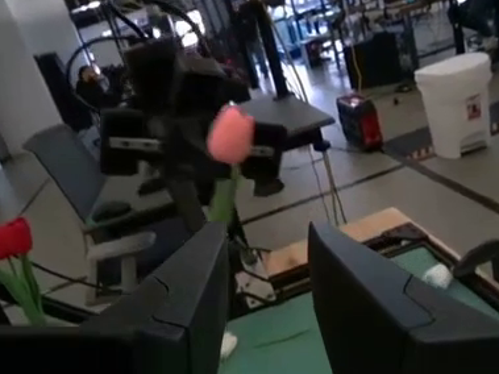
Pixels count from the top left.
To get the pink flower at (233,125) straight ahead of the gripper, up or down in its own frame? down
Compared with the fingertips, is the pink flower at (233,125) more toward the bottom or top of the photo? top
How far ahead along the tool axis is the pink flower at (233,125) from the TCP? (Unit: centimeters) 22.6 cm
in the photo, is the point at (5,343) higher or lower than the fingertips lower
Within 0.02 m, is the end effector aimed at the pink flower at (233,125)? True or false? false
